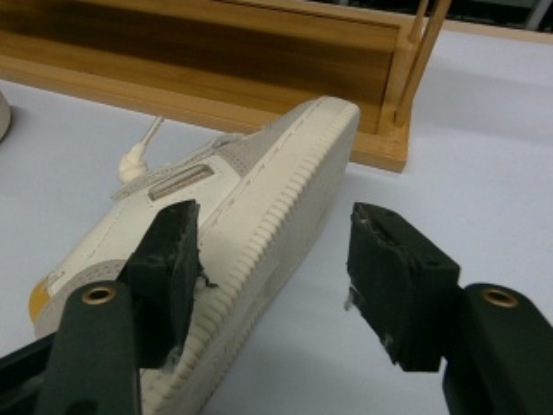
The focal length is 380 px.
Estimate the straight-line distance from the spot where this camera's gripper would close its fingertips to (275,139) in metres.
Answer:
0.039

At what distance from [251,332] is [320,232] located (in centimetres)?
6.7

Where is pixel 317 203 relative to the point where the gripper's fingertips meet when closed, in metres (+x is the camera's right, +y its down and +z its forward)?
(0.018, -0.008, 0.043)

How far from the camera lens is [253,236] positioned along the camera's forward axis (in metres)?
0.116

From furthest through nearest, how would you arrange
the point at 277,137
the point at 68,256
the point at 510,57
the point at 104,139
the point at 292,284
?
the point at 510,57 → the point at 104,139 → the point at 292,284 → the point at 277,137 → the point at 68,256

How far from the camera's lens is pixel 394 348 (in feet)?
0.253

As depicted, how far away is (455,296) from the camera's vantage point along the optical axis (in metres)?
0.071

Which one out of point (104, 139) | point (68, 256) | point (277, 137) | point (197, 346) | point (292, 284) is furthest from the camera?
point (104, 139)

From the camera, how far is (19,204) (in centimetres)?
19.8

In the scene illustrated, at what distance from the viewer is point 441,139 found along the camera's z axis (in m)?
0.264

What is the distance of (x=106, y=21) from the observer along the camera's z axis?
35.3 centimetres

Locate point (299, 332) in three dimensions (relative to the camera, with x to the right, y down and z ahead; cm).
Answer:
(1.0, 5.4, 16.3)

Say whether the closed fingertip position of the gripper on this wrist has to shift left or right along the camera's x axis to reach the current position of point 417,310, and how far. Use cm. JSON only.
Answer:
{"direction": "right", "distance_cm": 2.8}

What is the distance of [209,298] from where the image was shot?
4.05 inches

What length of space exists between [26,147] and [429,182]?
25.5 cm

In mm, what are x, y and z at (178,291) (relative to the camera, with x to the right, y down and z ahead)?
(-19, 16, 72)

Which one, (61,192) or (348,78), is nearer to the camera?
(61,192)

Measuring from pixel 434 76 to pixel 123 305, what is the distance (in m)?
0.328

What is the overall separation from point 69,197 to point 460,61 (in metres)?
0.335

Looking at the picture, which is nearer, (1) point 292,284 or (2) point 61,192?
(1) point 292,284

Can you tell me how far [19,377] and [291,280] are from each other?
13.1 centimetres

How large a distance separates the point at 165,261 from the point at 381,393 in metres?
0.120

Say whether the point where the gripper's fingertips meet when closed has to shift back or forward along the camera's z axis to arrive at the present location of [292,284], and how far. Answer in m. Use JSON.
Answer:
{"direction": "forward", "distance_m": 0.066}

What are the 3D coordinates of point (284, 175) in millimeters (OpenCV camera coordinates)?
(2, -11, 127)

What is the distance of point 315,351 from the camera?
0.158 m

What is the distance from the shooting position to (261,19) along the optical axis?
14.62 inches

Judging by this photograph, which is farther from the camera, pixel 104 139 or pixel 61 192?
pixel 104 139
